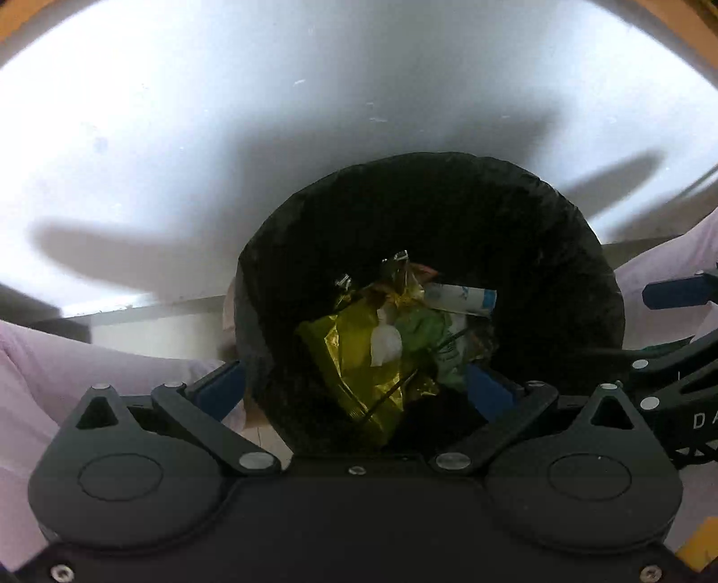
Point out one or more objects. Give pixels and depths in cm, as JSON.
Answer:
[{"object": "crumpled gold foil wrapper", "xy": [354, 354], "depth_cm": 28.2}, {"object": "black bag", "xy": [449, 215], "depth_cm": 28.3}, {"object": "white panel", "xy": [225, 134], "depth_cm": 20.7}, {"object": "white tissue wad", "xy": [386, 342], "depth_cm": 29.9}]

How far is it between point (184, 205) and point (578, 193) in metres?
0.466

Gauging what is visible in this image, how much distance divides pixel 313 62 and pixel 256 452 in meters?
0.193

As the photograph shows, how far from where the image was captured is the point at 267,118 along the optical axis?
202 millimetres

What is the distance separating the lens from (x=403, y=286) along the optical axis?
0.313 metres

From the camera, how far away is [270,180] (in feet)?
0.883

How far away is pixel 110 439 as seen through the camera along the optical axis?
0.180 feet

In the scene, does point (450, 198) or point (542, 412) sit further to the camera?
point (450, 198)

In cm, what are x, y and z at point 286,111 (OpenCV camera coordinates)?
(-4.6, -11.4, 19.9)

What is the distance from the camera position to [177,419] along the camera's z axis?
7.0 centimetres

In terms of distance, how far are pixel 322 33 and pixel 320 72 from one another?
3.0 cm

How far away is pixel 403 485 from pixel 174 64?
0.694 feet

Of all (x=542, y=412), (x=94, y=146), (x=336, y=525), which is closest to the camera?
(x=336, y=525)

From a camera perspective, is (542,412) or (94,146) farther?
(94,146)

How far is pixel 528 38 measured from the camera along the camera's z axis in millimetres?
153

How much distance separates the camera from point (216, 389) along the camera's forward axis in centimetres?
10.5

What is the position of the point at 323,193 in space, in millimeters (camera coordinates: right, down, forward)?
(-23, -65, 236)

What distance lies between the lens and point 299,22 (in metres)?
0.135
